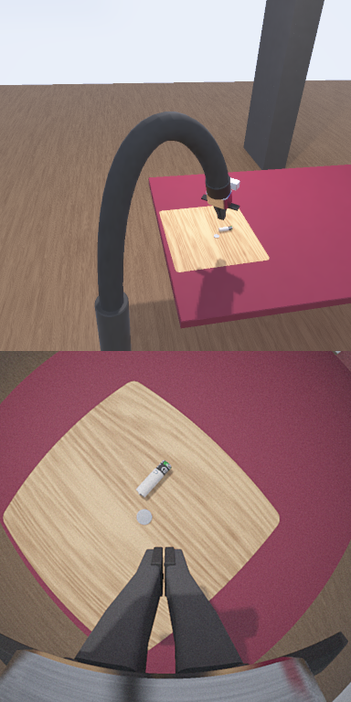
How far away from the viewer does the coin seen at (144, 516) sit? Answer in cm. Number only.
21.5
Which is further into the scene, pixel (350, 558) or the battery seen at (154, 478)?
pixel (350, 558)
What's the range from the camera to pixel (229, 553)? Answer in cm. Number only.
22.6
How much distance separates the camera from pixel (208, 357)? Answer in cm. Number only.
22.4
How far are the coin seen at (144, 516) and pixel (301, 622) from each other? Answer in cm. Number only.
150.4
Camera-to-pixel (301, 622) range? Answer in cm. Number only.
102.3
